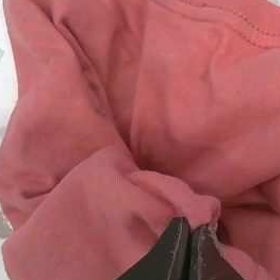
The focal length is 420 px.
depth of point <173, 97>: 20 centimeters
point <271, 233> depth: 19 centimeters
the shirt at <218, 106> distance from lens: 18 centimeters
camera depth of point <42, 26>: 23 centimeters
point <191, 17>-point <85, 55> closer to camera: Point <191, 17>
